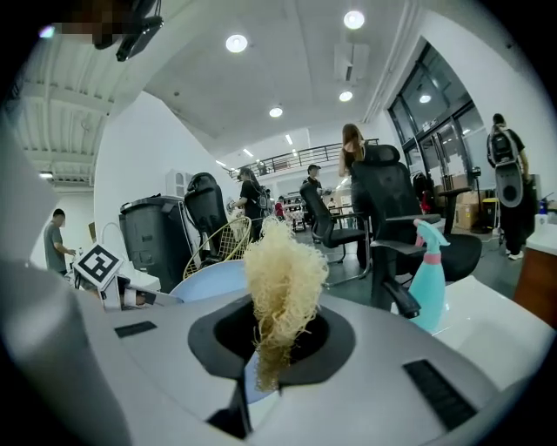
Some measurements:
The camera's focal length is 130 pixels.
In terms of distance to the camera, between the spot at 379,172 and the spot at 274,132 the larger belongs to the spot at 274,132.
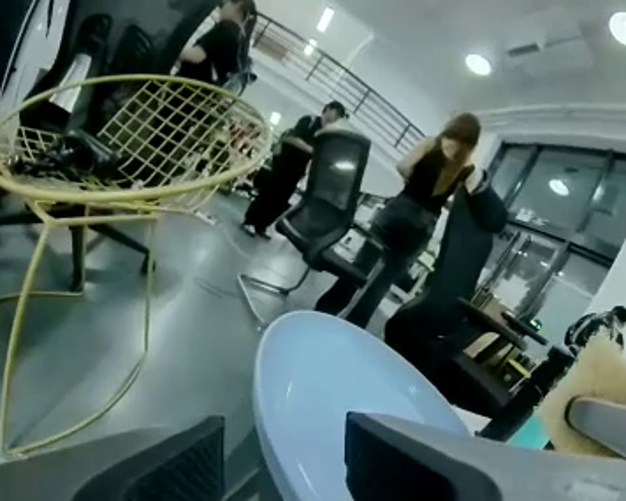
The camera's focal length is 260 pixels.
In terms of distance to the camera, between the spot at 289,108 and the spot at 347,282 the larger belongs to the spot at 289,108.
